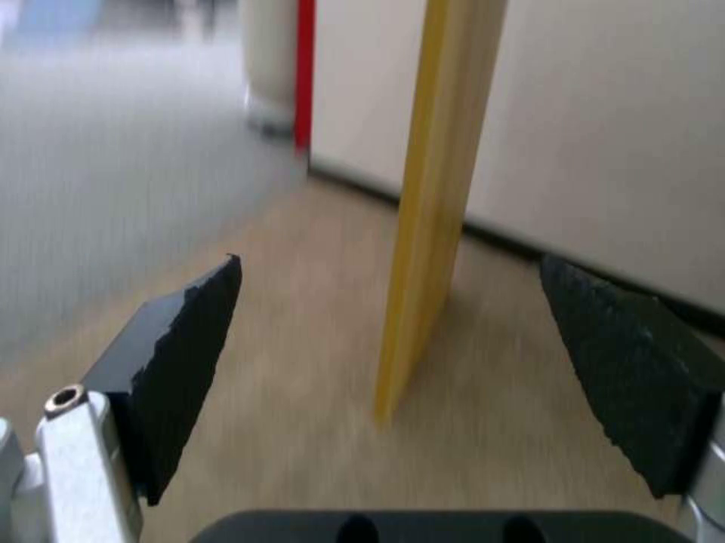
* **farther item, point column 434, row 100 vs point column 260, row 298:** point column 260, row 298
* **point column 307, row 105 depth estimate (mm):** 1346
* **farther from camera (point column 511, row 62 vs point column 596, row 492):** point column 511, row 62
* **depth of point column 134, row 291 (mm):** 742
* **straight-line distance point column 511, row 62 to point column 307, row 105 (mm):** 730
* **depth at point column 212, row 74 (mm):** 2223
